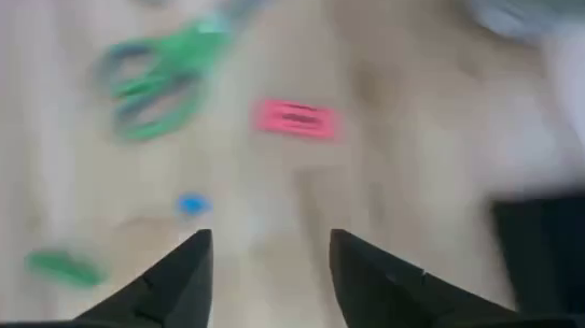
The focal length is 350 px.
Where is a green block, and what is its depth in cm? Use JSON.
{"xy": [66, 268], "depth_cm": 24.1}
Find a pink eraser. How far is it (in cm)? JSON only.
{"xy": [296, 117], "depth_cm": 23.5}
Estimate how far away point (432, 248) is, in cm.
21.6
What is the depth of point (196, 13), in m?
0.257
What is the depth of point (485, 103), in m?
0.225
